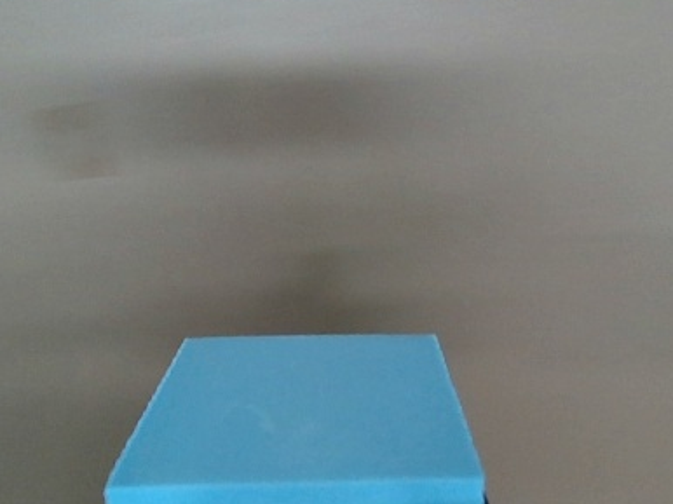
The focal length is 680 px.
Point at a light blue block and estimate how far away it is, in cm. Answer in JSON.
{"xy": [297, 487], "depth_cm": 11.7}
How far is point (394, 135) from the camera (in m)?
0.260
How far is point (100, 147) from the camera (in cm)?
25.3
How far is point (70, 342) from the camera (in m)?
0.276
